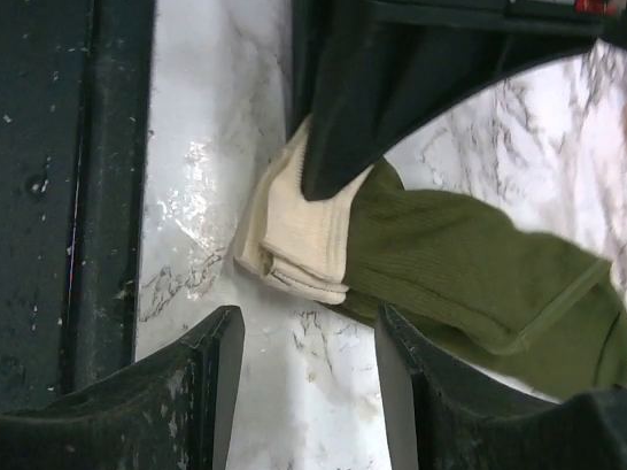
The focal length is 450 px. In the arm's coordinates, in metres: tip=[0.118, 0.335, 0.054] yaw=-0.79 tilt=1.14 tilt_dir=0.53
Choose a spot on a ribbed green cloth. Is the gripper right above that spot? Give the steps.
Ribbed green cloth: pixel (525, 306)
Where the gripper would land: (264, 325)
Offset right in the image ≈ 0.124 m
Offset up in the image ≈ 0.010 m
Image right, in the arm's axes = (cos(yaw), sin(yaw)) = (cos(-0.79), sin(-0.79)) = (0.704, -0.710)
Image up, in the arm's axes = (-sin(yaw), cos(yaw)) = (0.710, 0.704)
Move = offset right · image right + offset up · image up = 0.124 · (0.704, -0.710) + 0.010 · (0.710, 0.704) = (0.094, -0.081) m
New position = tip + move = (0.118, 0.335) + (0.094, -0.081) = (0.212, 0.254) m
Length of the move = √(0.094² + (-0.081)²) = 0.124 m
Lined up (within 0.02 m)? 0.124 ≥ 0.02, so no
